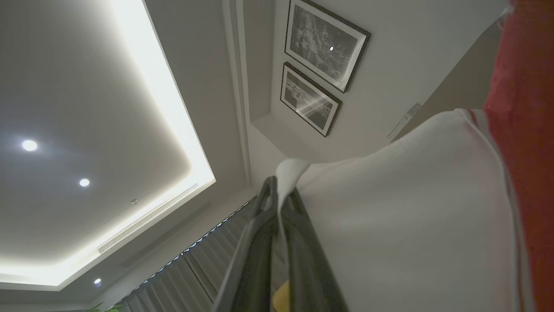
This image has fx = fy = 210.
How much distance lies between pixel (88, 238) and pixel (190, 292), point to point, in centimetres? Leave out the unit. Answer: 155.8
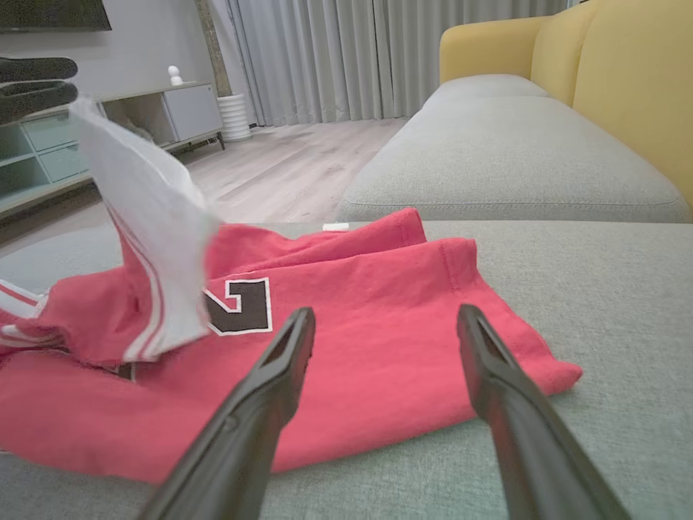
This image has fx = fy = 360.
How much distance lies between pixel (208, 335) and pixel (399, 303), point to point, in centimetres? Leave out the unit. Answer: 12.0
